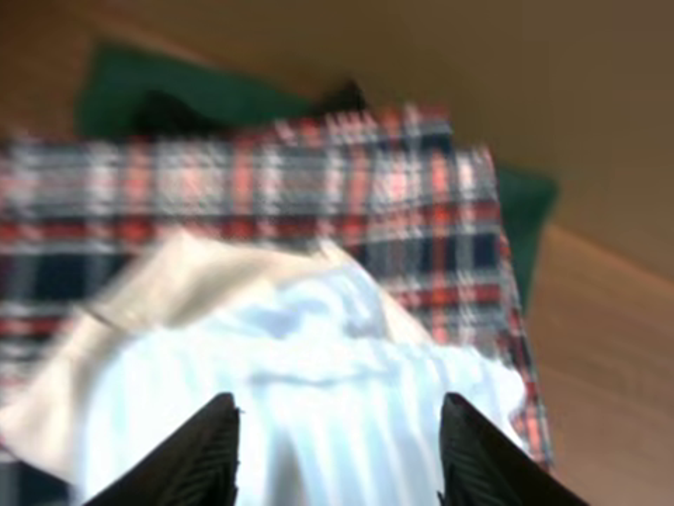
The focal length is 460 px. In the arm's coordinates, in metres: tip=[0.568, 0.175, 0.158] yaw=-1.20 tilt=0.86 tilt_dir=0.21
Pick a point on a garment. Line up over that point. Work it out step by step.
Garment: pixel (337, 391)
Where the gripper would land: (310, 424)
Offset right in the image: about 0.008 m
Offset up in the image: about 0.010 m
Image right, in the arm's axes = (cos(yaw), sin(yaw)) = (cos(-1.20), sin(-1.20)) = (0.362, -0.932)
Image up, in the arm's axes = (-sin(yaw), cos(yaw)) = (0.932, 0.362)
Move = offset right * image right + offset up * image up = 0.008 * (0.362, -0.932) + 0.010 * (0.932, 0.362) = (0.012, -0.004) m
Target = tip + move = (0.568, 0.175) + (0.012, -0.004) = (0.580, 0.171) m
Length of the move = sqrt(0.012^2 + (-0.004)^2) = 0.013 m
Lined up before the move (within 0.02 m)? 0.013 < 0.02, so yes
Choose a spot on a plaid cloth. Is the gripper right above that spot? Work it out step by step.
Plaid cloth: pixel (381, 191)
Where the gripper would land: (310, 424)
Offset right in the image: about 0.031 m
Offset up in the image: about 0.099 m
Image right, in the arm's axes = (cos(yaw), sin(yaw)) = (cos(-1.20), sin(-1.20)) = (0.362, -0.932)
Image up, in the arm's axes = (-sin(yaw), cos(yaw)) = (0.932, 0.362)
Move = offset right * image right + offset up * image up = 0.031 * (0.362, -0.932) + 0.099 * (0.932, 0.362) = (0.103, 0.007) m
Target = tip + move = (0.568, 0.175) + (0.103, 0.007) = (0.671, 0.182) m
Length of the move = sqrt(0.103^2 + 0.007^2) = 0.103 m
Lined up (within 0.02 m)? 0.103 >= 0.02, so no
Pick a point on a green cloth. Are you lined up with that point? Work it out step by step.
Green cloth: pixel (132, 72)
Where the gripper would land: (310, 424)
Offset right in the image: about -0.105 m
Offset up in the image: about 0.197 m
Image right, in the arm's axes = (cos(yaw), sin(yaw)) = (cos(-1.20), sin(-1.20)) = (0.362, -0.932)
Image up, in the arm's axes = (-sin(yaw), cos(yaw)) = (0.932, 0.362)
Move = offset right * image right + offset up * image up = -0.105 * (0.362, -0.932) + 0.197 * (0.932, 0.362) = (0.146, 0.169) m
Target = tip + move = (0.568, 0.175) + (0.146, 0.169) = (0.714, 0.344) m
Length of the move = sqrt(0.146^2 + 0.169^2) = 0.223 m
Lined up (within 0.02 m)? 0.223 >= 0.02, so no
